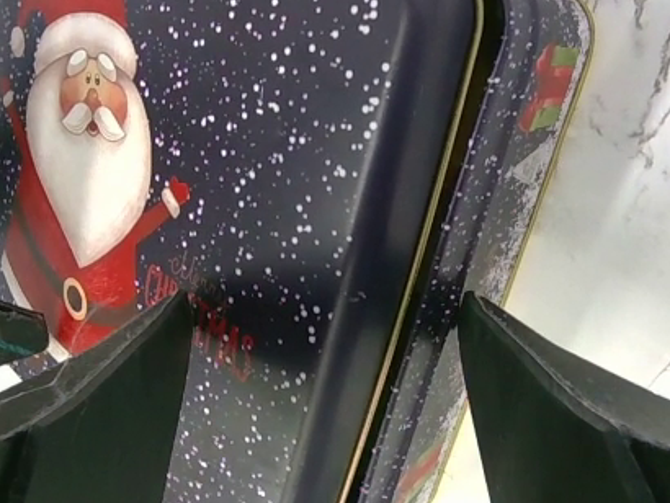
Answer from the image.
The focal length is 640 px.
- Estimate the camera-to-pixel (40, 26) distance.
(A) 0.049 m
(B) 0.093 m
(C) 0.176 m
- C
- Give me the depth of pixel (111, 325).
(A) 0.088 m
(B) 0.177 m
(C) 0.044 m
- B
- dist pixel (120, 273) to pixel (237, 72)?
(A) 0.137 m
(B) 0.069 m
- B
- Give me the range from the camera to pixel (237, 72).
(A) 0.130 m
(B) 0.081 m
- A
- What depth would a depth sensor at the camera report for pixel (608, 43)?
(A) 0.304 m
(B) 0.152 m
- B
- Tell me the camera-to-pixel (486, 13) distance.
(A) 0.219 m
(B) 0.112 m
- B
